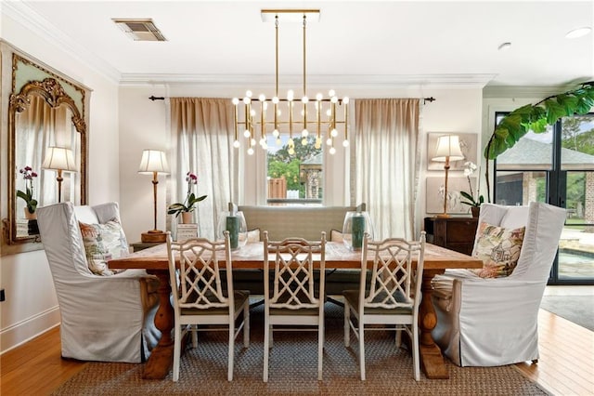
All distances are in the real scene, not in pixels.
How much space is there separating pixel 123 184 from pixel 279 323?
317 centimetres

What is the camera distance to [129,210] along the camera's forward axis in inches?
171

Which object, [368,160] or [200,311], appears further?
[368,160]

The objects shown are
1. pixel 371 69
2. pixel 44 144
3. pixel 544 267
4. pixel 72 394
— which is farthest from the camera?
pixel 371 69

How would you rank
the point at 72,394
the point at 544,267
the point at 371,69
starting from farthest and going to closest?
1. the point at 371,69
2. the point at 544,267
3. the point at 72,394

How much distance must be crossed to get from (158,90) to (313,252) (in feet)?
10.9

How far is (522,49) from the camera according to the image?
11.5 feet

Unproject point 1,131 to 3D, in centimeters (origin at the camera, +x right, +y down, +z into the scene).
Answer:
(-224, -50, 259)

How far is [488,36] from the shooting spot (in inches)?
126

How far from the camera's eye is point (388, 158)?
14.1 feet

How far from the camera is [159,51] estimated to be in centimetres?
356

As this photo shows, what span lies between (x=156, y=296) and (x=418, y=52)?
11.1 ft

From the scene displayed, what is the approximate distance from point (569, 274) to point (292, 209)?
156 inches

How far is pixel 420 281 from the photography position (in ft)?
7.01

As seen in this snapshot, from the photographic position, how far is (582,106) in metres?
3.99

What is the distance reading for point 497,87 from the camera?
183 inches

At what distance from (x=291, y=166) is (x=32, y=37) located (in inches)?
114

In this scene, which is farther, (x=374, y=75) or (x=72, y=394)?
(x=374, y=75)

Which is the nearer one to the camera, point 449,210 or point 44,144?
point 44,144

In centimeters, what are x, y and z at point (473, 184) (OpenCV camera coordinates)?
(231, -18, 445)

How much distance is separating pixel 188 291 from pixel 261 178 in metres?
2.45

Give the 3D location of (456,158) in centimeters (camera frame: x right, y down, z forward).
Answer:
(187, -46, 400)

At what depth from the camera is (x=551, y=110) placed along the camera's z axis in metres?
4.01
